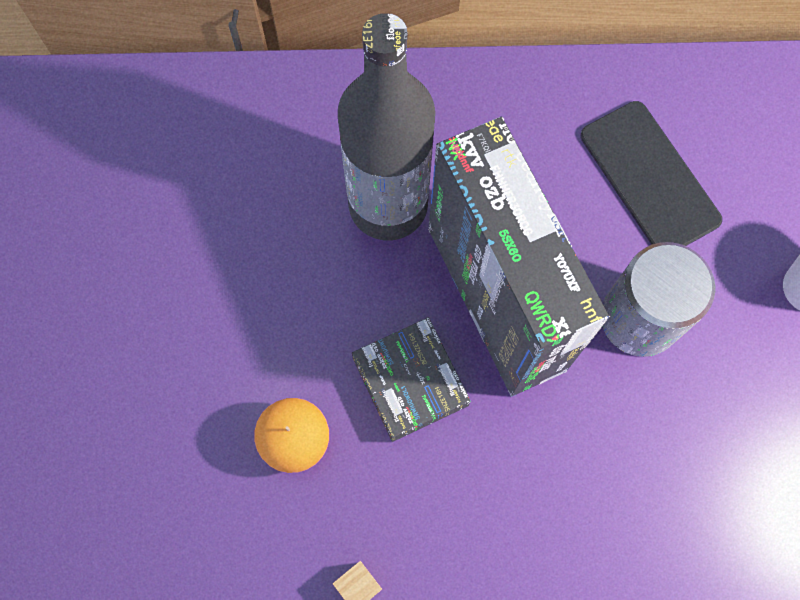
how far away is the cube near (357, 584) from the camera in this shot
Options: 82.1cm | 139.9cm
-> 82.1cm
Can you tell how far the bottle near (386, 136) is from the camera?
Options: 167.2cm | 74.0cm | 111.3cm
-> 74.0cm
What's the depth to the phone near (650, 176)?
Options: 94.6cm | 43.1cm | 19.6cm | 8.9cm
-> 94.6cm
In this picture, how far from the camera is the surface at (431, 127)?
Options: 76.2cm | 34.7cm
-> 76.2cm
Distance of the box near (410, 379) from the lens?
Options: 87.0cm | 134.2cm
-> 87.0cm
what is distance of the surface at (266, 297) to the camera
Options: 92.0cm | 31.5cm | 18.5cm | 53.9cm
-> 92.0cm
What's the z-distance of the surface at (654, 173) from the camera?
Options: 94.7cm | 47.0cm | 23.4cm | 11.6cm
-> 94.7cm
